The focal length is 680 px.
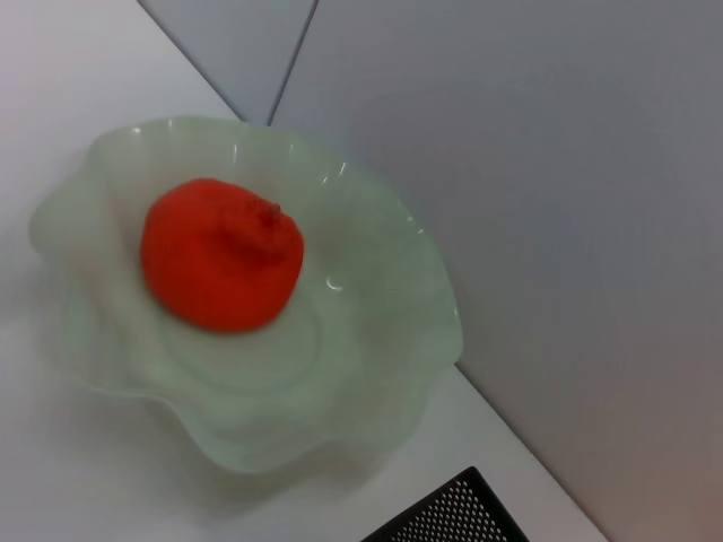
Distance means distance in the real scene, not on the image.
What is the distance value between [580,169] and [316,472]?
7.88 inches

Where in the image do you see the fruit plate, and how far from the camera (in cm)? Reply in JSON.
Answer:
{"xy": [373, 338], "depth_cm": 39.8}

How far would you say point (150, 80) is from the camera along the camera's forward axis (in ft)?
1.601

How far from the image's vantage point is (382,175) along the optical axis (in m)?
0.428

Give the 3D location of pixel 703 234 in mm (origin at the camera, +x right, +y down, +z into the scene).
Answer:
(150, -17, 311)

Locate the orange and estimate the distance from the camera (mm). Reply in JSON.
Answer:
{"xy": [221, 268], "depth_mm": 343}

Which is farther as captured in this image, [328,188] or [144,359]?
[328,188]

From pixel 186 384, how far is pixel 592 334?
0.212 metres

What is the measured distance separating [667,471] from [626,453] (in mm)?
22

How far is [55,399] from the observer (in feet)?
1.034

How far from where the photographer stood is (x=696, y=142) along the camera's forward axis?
30.0 cm

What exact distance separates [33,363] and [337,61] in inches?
9.52

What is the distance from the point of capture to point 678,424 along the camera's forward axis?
35.0 centimetres

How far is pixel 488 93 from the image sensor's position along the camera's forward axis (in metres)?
0.359

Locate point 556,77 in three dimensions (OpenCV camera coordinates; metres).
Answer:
(0.090, -0.094, 0.332)

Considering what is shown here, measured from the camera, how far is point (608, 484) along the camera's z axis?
39.0 centimetres

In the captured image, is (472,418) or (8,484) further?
(472,418)

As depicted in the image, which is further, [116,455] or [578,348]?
[578,348]

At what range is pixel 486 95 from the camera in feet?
1.183
